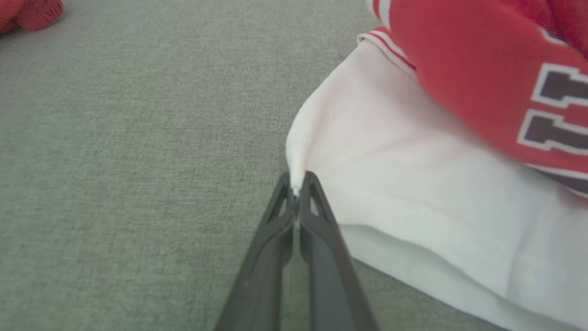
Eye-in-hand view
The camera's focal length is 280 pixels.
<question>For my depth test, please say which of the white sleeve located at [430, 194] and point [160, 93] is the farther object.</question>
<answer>Point [160, 93] sits farther back.</answer>
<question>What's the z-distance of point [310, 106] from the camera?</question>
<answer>5 inches, roughly.</answer>
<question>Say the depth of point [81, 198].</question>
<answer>Point [81, 198] sits about 4 inches away.</answer>
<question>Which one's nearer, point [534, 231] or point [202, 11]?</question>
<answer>That would be point [534, 231].</answer>
